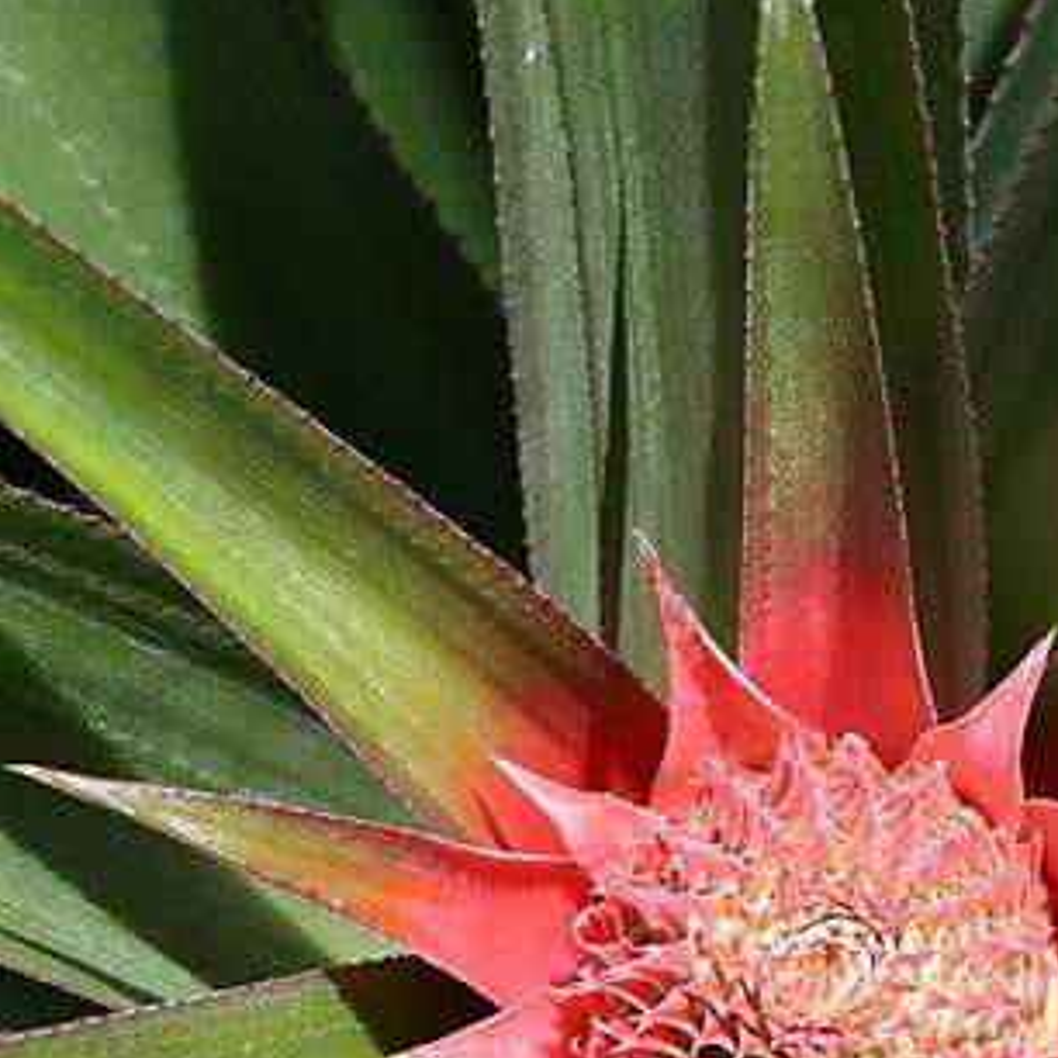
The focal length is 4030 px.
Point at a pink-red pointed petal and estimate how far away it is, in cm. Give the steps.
Position in the image: (378, 879)
Opposite edges: (19, 769), (572, 942)
Size in pixels = sqrt((572 - 19)**2 + (942 - 769)**2) = 579 px
Physical size ~ 7.0 cm
Distance from the camera = focal length * physical size / size in pixels = 4030 * 7.0 / 579 = 48.7 cm
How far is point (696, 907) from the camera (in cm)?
47.8
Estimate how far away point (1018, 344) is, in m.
0.518
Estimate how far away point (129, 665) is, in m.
0.527
